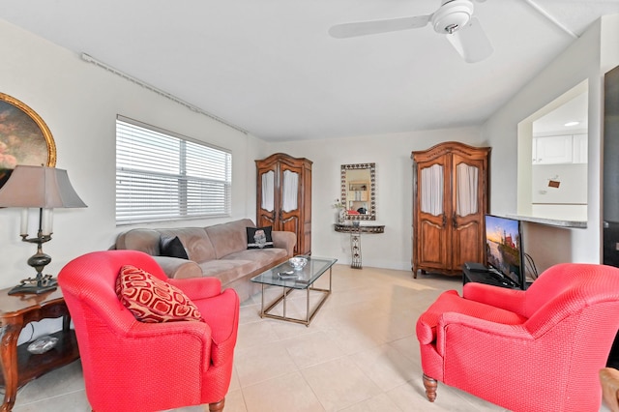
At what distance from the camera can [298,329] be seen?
90.2 inches

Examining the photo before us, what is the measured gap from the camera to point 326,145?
487 cm

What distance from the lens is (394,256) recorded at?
448 cm

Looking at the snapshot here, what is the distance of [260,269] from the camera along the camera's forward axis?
3.14 metres

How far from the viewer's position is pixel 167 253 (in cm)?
245

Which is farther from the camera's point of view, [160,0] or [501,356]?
[160,0]

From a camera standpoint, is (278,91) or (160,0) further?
(278,91)

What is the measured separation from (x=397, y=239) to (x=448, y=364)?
10.5ft

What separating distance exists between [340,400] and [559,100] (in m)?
2.98

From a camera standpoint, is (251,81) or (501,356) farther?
(251,81)

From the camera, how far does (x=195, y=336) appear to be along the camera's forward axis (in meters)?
1.17

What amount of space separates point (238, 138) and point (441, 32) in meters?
3.56

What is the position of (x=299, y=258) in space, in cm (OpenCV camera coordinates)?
(-12, 60, 285)

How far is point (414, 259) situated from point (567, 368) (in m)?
2.84

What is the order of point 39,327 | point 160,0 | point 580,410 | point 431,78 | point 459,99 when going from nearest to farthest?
point 580,410 < point 160,0 < point 39,327 < point 431,78 < point 459,99

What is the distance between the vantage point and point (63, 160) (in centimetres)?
208

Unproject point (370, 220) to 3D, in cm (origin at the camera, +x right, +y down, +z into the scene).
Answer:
(114, 28, 462)

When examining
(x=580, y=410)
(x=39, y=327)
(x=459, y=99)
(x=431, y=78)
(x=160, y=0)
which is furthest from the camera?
(x=459, y=99)

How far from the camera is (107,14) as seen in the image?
1.67m

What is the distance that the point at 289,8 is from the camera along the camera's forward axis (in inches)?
62.2

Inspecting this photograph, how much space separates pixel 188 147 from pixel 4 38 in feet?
5.69

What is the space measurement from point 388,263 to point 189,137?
3792mm

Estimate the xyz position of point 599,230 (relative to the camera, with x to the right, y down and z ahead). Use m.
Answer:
(1.93, 0.16, 1.66)
